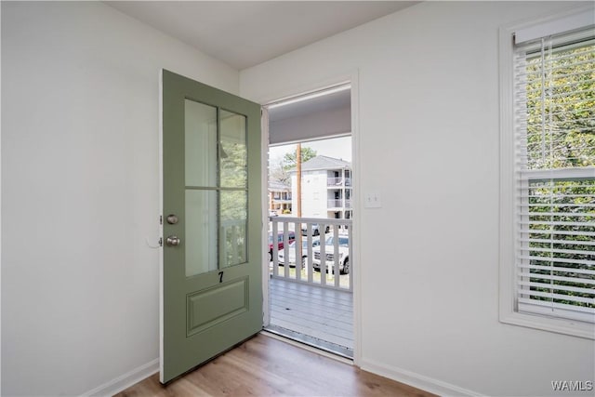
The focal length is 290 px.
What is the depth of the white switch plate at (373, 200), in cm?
201.4
